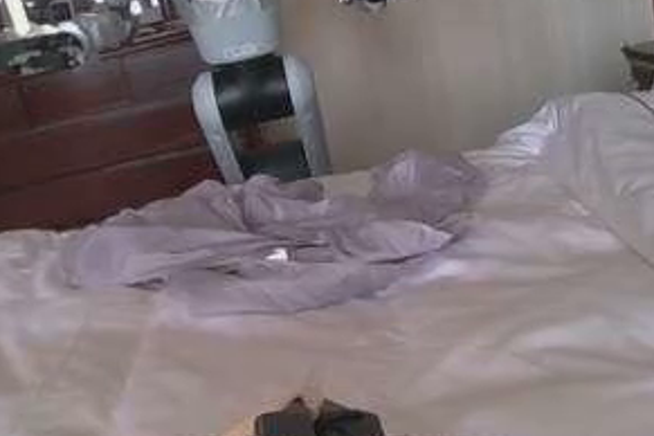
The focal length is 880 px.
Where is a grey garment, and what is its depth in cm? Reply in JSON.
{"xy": [257, 246], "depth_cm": 114.0}
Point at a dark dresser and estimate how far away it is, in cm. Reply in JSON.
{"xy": [91, 140], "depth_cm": 308.0}
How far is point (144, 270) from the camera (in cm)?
118.3
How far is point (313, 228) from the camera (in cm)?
112.8
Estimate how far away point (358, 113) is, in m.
3.530
